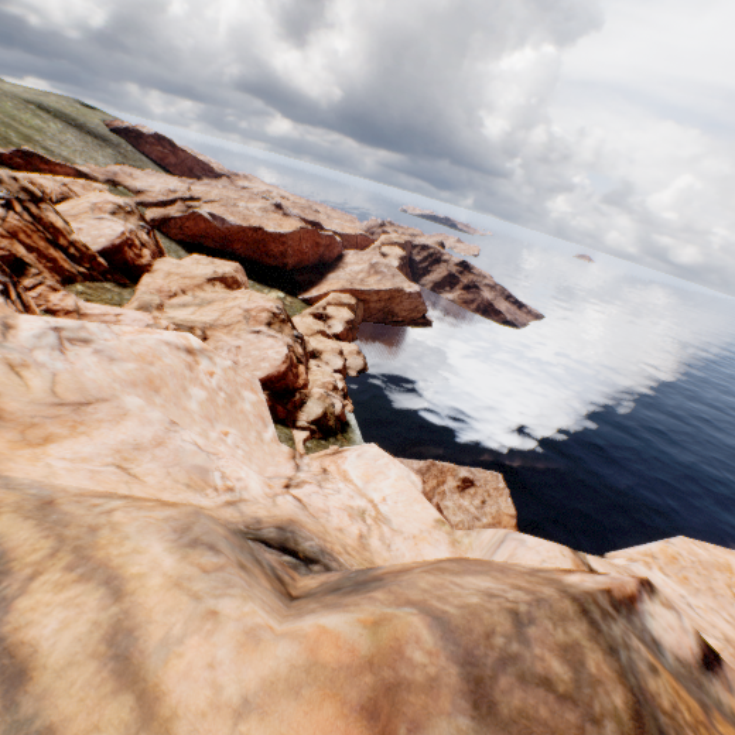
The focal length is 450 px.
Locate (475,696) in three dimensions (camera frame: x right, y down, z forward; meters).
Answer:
(0.87, 2.67, 3.61)

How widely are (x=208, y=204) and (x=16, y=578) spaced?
81.6 meters

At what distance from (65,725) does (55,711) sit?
0.48ft

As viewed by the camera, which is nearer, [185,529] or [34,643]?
[34,643]

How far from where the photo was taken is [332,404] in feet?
156

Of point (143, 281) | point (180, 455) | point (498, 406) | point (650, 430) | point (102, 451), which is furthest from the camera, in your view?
point (650, 430)

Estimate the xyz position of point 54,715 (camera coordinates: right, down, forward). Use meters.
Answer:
(-2.20, 2.45, 2.96)

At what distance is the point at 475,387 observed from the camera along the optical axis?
71.3 m

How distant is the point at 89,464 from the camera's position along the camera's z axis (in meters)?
8.47

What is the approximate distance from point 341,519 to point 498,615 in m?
7.58

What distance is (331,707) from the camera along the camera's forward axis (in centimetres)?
331

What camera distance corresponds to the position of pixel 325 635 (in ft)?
12.6

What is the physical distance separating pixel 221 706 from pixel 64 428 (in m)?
7.85

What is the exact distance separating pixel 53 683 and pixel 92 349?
10522 millimetres

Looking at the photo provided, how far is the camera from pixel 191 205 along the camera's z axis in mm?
73827

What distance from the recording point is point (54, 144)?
75.7 meters

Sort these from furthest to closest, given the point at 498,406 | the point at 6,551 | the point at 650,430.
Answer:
the point at 650,430 > the point at 498,406 > the point at 6,551

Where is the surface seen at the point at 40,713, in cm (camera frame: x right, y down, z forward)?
(-231, 244, 296)

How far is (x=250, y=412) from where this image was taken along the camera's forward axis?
15.7m

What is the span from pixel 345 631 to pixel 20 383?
931 cm

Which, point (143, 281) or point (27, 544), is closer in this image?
point (27, 544)

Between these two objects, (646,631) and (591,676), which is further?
(646,631)

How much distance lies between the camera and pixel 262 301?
168 ft
